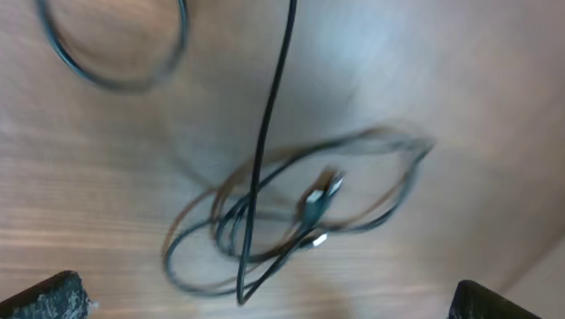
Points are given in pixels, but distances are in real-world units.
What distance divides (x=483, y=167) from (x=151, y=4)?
1.335 ft

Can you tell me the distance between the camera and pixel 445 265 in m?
0.598

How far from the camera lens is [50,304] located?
7.9 centimetres

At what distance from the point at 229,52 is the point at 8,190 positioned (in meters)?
0.136

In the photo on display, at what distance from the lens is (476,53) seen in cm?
30.9

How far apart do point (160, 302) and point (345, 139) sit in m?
0.203

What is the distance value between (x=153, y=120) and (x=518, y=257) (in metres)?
0.819

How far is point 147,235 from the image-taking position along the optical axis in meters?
0.262

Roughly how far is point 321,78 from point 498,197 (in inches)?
15.58

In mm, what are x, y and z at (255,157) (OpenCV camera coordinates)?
(-19, -2, 264)

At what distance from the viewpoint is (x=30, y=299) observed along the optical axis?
0.241 feet

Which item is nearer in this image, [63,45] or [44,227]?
[63,45]

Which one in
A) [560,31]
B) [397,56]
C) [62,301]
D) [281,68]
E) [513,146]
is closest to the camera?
[62,301]

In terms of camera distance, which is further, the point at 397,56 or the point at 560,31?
the point at 560,31

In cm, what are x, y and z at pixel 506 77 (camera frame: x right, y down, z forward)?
(20.3, -7.4, 35.1)

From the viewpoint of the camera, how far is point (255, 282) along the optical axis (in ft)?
1.205

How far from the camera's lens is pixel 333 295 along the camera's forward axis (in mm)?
471

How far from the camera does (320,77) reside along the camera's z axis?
24.8 centimetres

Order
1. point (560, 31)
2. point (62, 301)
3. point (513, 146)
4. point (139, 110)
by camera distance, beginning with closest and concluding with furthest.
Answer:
point (62, 301) → point (139, 110) → point (560, 31) → point (513, 146)

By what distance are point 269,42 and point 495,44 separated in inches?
8.12

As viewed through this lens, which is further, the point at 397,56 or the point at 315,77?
the point at 397,56

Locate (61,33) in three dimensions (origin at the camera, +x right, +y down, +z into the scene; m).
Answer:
(-0.097, -0.055, 0.164)

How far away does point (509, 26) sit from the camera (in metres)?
0.307
